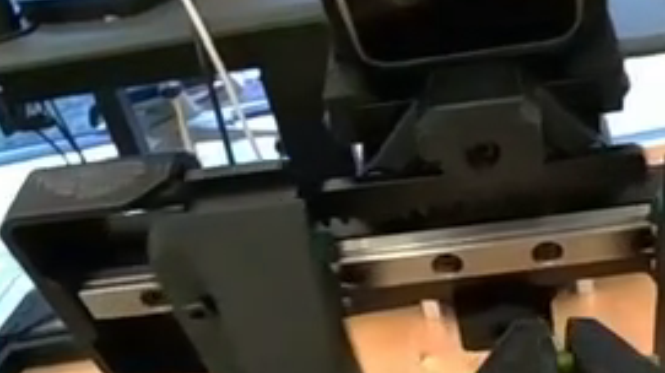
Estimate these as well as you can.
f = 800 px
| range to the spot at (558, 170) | 16 centimeters |
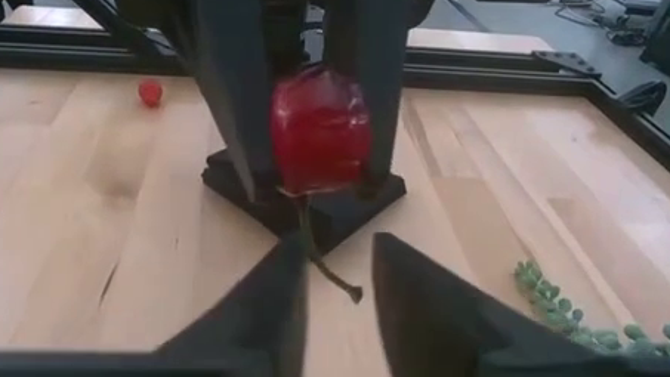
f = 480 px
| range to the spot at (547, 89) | 57 centimeters |
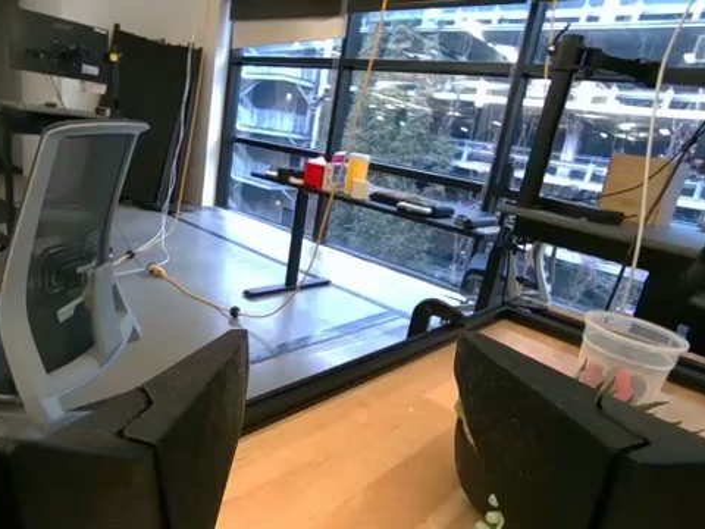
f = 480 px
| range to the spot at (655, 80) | 113 centimeters |
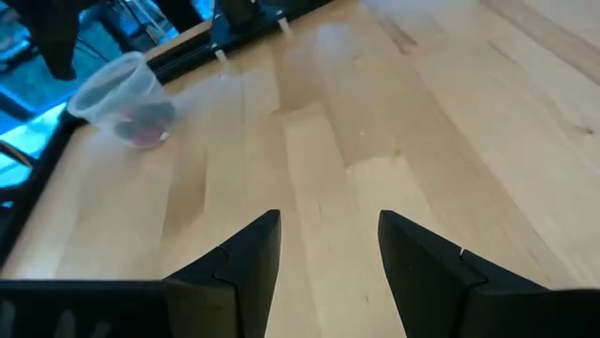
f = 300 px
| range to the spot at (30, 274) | 34 centimeters |
